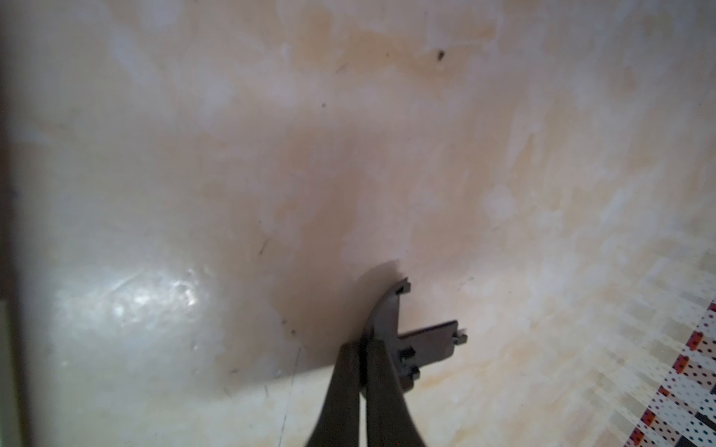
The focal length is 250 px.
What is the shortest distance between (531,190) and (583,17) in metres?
0.060

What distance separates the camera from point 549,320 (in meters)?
0.147

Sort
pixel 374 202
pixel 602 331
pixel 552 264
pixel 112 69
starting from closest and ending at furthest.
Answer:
pixel 112 69 < pixel 374 202 < pixel 552 264 < pixel 602 331

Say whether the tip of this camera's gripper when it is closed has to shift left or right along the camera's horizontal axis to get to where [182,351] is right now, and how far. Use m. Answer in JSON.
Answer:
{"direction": "left", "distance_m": 0.057}

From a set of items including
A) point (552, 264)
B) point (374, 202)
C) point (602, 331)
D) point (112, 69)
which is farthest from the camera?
point (602, 331)

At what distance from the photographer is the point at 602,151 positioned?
0.383 feet

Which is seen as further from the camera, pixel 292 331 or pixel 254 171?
pixel 292 331

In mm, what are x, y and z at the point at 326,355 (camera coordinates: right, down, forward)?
(-14, 50, 99)

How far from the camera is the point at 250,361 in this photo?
89 millimetres

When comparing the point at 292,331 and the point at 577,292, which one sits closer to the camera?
the point at 292,331

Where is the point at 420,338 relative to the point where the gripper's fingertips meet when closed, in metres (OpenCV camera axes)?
(0.025, -0.002, 0.015)

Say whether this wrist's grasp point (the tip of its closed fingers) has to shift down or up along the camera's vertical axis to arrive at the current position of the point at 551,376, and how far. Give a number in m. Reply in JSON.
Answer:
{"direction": "down", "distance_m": 0.048}

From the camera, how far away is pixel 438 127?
0.086 meters

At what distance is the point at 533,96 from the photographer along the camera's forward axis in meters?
0.095

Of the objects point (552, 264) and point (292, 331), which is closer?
point (292, 331)

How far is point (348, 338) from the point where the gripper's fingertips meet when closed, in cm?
1.0

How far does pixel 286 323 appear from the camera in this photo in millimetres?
89

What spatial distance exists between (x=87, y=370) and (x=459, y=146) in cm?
13.3

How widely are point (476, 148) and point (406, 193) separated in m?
0.031

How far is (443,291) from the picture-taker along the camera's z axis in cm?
11.0

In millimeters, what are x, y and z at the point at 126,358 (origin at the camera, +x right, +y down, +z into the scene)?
(-70, 39, 75)

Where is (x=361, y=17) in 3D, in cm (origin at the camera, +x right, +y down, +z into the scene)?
(0.0, -5.1, 6.8)

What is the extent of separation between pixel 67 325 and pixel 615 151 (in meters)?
0.215

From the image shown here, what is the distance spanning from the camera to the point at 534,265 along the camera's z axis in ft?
0.413

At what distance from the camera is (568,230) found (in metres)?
0.126

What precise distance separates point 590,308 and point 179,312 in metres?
0.218

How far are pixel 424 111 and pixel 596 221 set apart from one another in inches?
4.68
